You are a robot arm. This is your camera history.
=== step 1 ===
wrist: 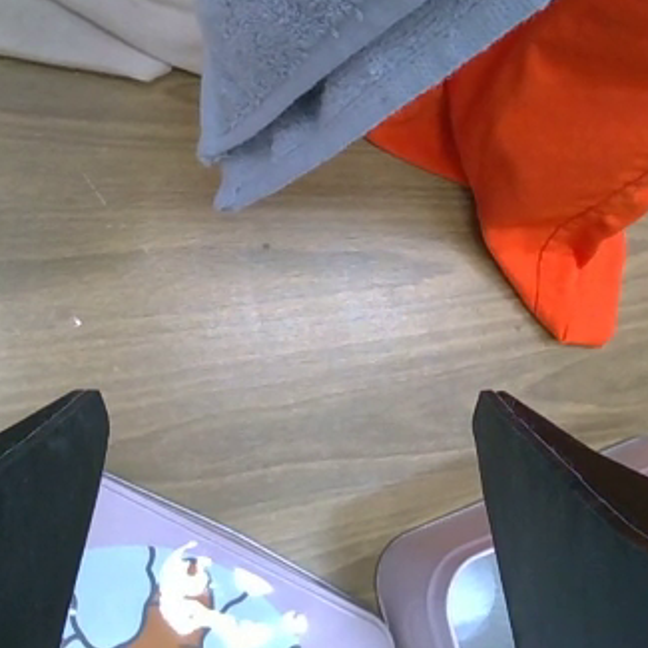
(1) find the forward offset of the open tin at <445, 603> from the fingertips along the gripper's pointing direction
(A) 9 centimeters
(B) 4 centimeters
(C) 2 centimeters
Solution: C
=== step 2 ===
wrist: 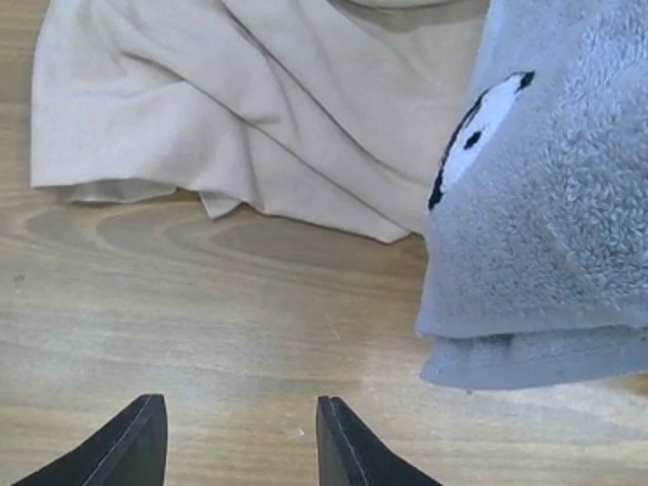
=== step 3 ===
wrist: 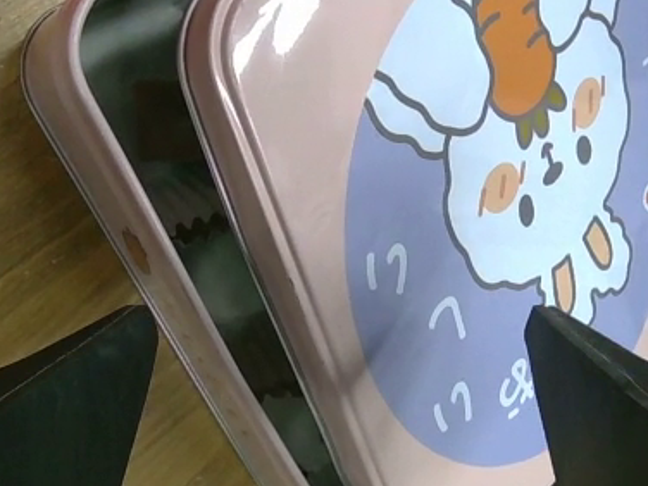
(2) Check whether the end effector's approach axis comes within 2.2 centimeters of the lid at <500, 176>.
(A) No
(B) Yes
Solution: A
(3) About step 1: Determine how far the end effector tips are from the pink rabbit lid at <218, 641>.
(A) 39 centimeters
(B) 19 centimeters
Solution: B
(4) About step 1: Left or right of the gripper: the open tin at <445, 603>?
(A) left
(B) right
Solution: B
